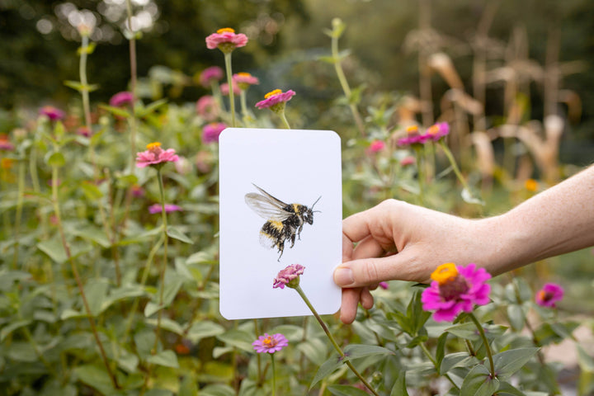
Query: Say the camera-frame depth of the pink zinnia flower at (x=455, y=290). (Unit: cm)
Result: Around 41.3 cm.
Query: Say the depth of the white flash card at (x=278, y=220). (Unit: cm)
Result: Around 53.3 cm.
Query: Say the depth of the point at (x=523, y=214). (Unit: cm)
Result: Around 53.3 cm.
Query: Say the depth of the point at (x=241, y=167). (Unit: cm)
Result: Around 52.8 cm.
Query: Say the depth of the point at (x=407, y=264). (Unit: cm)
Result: Around 52.5 cm.
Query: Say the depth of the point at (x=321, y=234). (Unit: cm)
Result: Around 54.5 cm.
